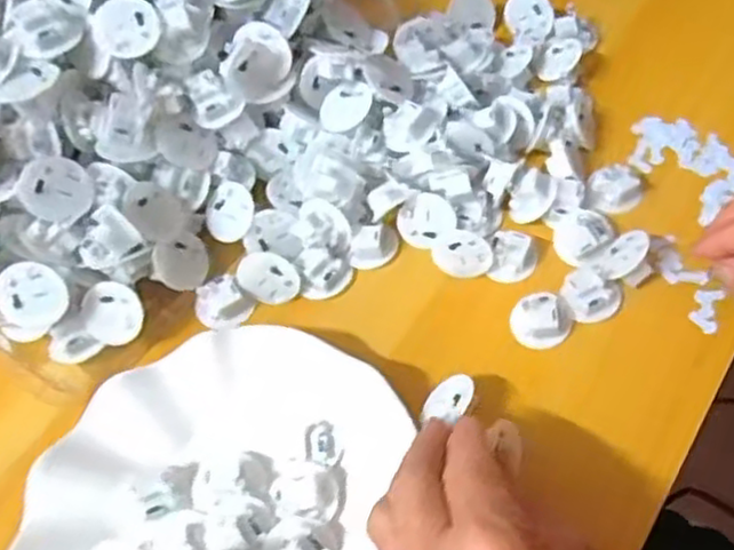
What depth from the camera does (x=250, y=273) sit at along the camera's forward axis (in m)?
0.45

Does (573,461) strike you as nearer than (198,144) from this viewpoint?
Yes

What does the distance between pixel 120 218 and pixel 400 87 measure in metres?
0.17

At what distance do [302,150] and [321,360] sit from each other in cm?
13.3

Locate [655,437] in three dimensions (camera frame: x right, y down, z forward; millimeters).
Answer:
(153, 86, 390)

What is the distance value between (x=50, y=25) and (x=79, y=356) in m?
0.17

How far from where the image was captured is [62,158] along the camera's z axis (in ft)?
1.48

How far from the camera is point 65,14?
0.45m

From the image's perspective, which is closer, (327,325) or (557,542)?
(557,542)

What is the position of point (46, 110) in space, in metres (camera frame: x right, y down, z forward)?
(-0.155, -0.082, 0.449)

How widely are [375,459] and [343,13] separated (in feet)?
0.90

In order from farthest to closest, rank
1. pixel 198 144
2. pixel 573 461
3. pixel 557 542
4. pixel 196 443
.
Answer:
pixel 198 144 > pixel 196 443 > pixel 573 461 > pixel 557 542

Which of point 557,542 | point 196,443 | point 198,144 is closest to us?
point 557,542

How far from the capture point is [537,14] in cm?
51.5

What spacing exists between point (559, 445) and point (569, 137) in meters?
0.19

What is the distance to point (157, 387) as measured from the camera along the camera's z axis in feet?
1.39

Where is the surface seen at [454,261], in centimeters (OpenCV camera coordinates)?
(5.1, -0.7, 43.4)

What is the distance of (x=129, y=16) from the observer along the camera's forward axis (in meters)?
0.45

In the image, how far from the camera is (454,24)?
0.53m

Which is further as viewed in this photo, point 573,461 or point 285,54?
point 285,54

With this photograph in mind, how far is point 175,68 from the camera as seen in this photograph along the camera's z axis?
0.46 metres

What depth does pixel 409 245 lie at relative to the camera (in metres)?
0.46

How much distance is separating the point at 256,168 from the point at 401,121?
92 millimetres
